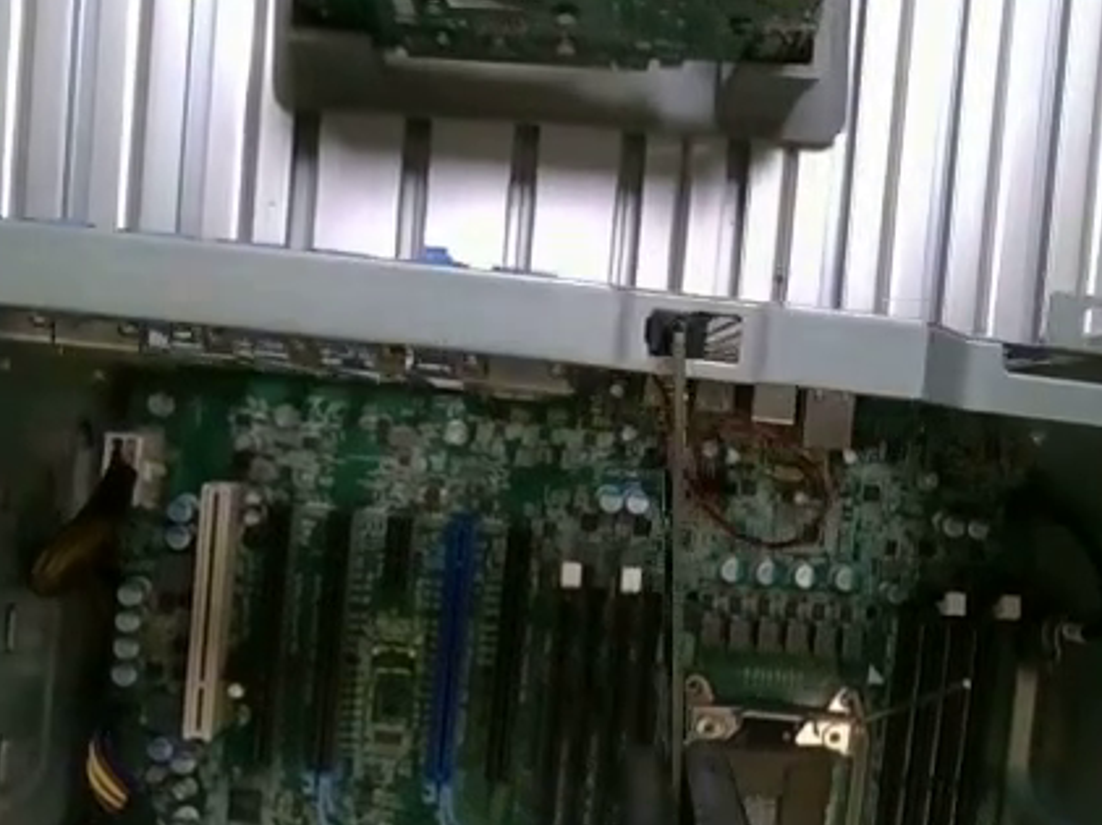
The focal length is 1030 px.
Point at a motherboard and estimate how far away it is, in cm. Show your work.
Location: (388, 645)
Edge pixels: (107, 668), (950, 682)
Size in pixels = sqrt((950 - 107)^2 + (682 - 668)^2) = 843 px
Physical size: about 29.7 cm
Depth = focal length * physical size / size in pixels = 1030 * 29.7 / 843 = 36.3 cm
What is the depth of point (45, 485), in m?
0.312
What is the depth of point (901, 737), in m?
0.376
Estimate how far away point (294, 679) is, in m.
0.357
